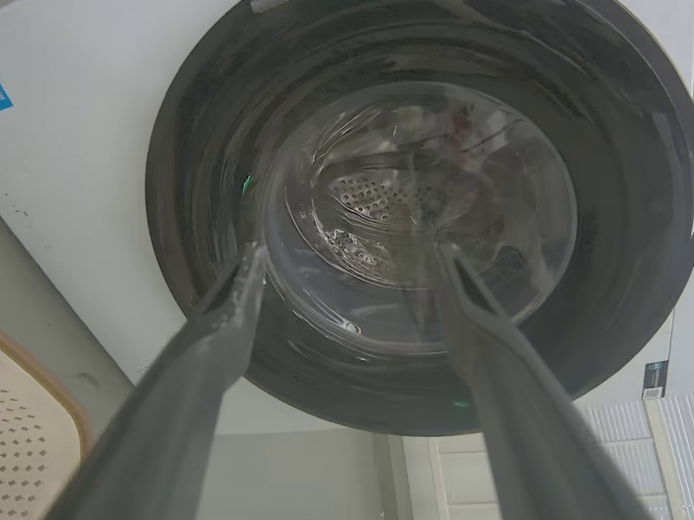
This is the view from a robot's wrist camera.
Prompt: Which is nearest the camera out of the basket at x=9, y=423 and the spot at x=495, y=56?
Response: It looks like the spot at x=495, y=56 is nearer.

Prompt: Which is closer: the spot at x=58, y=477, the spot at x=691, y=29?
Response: Pretty sure it's the spot at x=691, y=29.

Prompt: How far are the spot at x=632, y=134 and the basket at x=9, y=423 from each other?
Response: Around 61 cm.

